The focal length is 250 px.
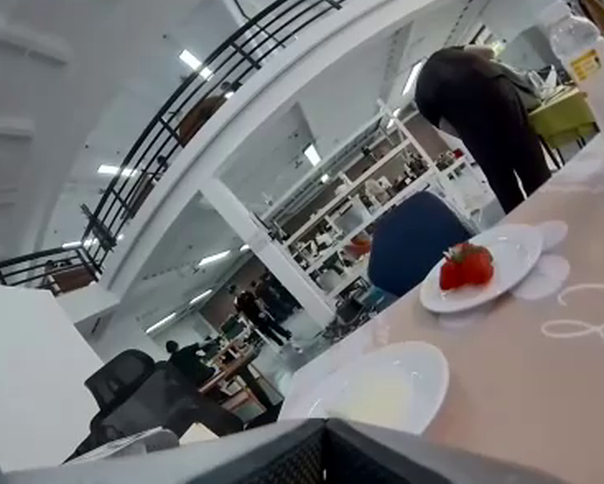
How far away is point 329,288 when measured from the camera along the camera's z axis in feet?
9.855

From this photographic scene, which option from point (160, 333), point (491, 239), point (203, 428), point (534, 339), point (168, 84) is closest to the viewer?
point (534, 339)

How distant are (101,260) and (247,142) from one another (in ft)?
9.782

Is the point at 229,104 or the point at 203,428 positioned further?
the point at 229,104

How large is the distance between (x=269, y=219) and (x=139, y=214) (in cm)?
168.5

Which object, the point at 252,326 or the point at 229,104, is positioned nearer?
the point at 229,104

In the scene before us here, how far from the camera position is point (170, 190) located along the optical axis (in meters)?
2.906

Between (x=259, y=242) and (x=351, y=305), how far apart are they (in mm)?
1218

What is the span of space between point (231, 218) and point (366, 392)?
2785 millimetres

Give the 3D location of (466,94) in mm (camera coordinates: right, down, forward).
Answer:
(753, -740, 998)

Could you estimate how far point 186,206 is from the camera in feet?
9.663

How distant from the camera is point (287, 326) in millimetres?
3587

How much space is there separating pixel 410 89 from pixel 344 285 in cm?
367.1

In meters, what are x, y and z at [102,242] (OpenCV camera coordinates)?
(-3.154, -0.110, 3.477)

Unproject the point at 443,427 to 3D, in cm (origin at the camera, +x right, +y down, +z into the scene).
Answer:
(8.9, 11.4, 11.4)

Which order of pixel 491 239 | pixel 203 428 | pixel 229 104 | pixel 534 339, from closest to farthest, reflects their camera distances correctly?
pixel 534 339 → pixel 491 239 → pixel 203 428 → pixel 229 104

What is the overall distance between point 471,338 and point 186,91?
3.950 m

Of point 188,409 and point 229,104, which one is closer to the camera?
point 188,409

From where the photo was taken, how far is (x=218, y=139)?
275.9cm

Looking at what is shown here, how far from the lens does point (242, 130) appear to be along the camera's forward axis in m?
2.711

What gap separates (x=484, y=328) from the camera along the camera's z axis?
0.163 meters

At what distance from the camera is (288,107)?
2798 mm

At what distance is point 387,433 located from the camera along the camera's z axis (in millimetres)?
71
